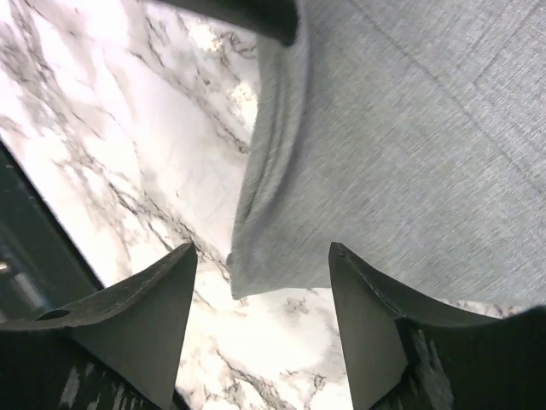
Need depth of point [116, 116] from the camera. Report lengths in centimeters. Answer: 22.9cm
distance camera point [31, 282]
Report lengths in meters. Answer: 0.298m
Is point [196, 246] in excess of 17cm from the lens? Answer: yes
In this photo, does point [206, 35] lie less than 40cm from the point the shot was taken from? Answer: yes
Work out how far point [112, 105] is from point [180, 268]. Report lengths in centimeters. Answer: 15.9cm
